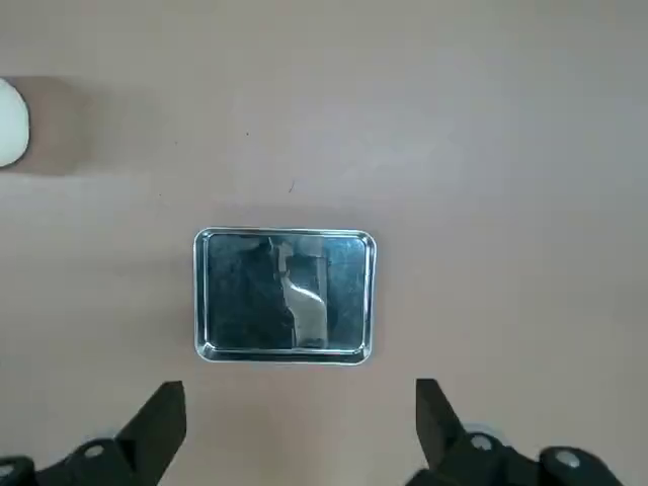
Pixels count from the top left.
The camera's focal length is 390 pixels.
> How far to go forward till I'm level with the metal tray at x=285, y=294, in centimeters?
Looks like 42.8 cm.
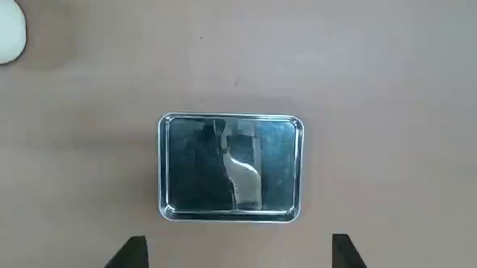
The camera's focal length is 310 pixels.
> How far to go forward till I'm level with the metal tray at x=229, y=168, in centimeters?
Looks like 42.8 cm.
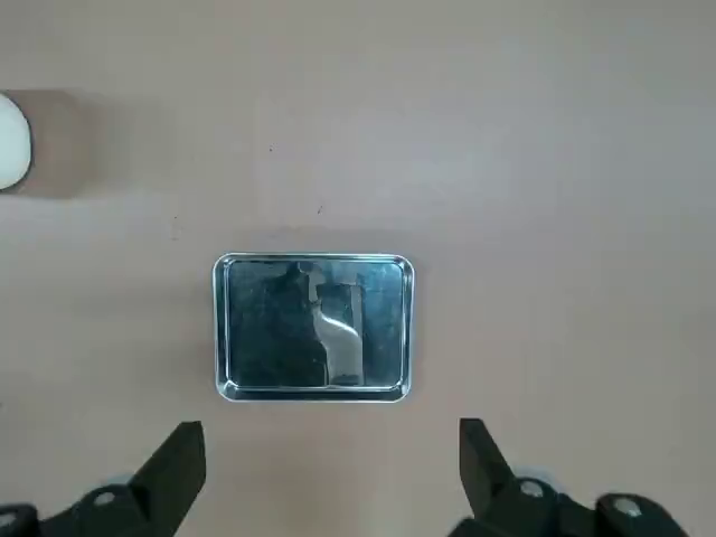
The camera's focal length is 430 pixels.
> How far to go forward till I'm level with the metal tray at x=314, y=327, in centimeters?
Looks like 42.9 cm.
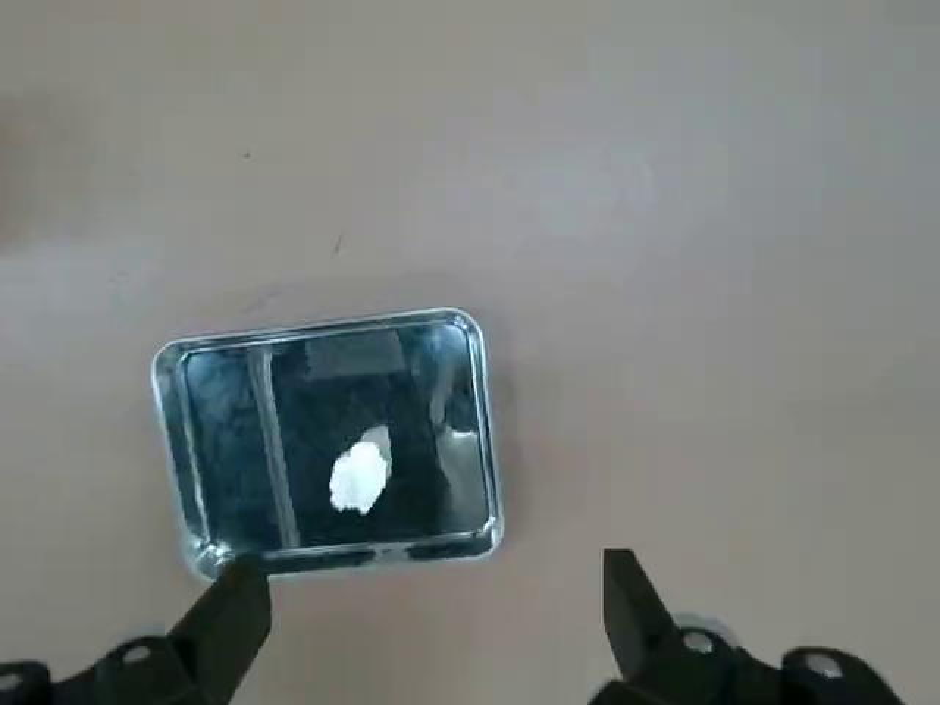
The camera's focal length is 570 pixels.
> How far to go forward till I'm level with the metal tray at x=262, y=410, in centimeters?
Looks like 30.7 cm.
